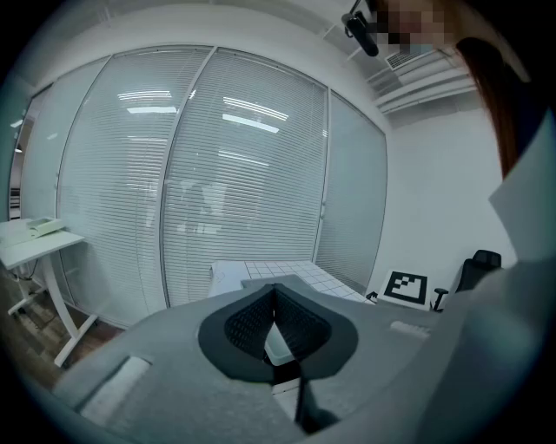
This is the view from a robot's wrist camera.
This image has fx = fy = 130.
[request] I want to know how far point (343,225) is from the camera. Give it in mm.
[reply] About 1072 mm.
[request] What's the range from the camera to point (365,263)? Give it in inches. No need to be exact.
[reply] About 51 in.
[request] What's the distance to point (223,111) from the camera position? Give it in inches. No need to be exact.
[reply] About 25 in.
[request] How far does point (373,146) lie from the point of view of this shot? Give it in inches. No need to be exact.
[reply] About 46 in.
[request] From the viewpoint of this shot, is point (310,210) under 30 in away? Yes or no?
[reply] No.
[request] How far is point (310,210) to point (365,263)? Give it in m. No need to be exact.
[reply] About 1.01 m.
